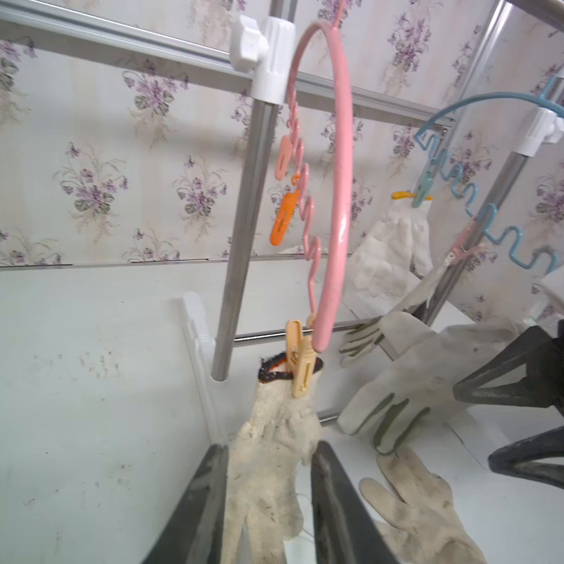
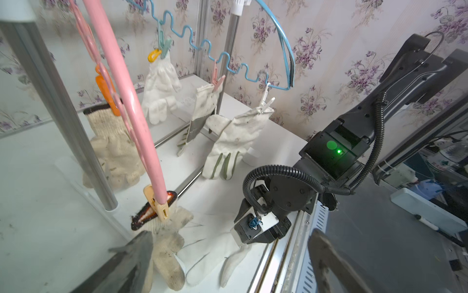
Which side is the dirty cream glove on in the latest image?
left

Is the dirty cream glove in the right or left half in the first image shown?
right

